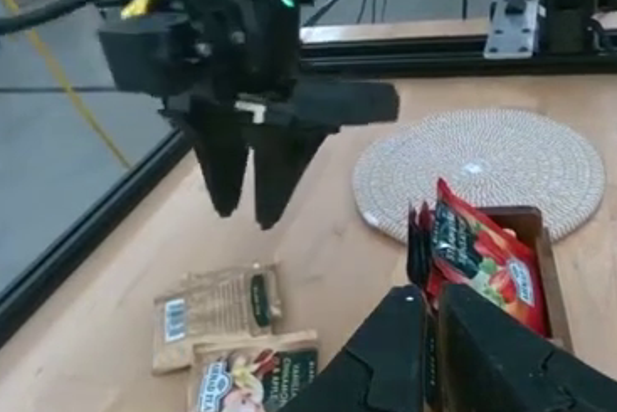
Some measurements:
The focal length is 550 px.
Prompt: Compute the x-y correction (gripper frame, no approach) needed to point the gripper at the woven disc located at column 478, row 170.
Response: right: 7.4 cm and down: 7.1 cm

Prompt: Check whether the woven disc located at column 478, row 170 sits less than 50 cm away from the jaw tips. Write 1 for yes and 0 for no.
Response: 1

